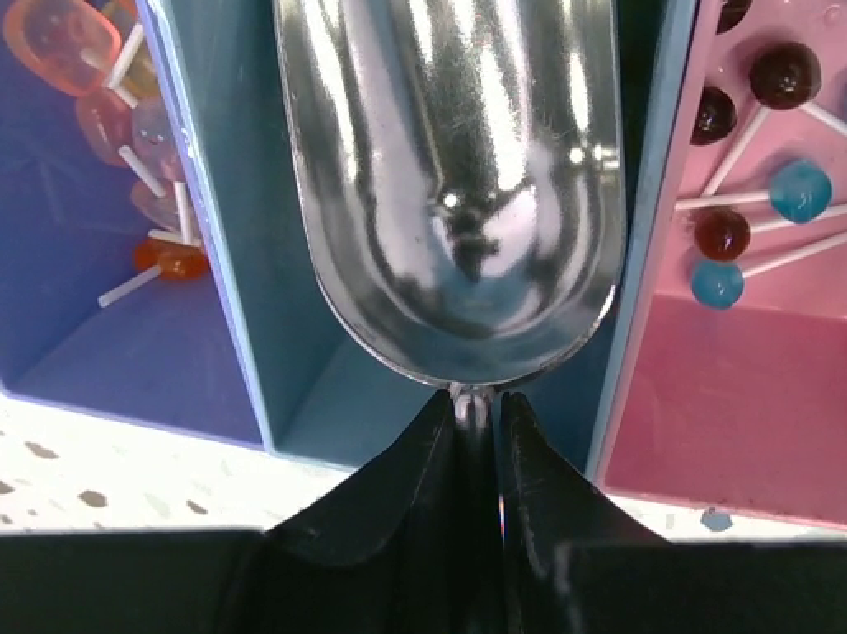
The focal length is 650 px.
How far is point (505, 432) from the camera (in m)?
0.12
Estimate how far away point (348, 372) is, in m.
0.16
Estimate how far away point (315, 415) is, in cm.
15.0
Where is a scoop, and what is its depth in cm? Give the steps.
Position in the image: (447, 50)
Endpoints: (297, 183), (621, 166)
Apparent span = √((621 − 297)² + (183 − 166)²) = 324 px
True span ≈ 6.0 cm
Depth = focal length × true span ÷ apparent span = 650 × 6.0 ÷ 324 = 12.0 cm
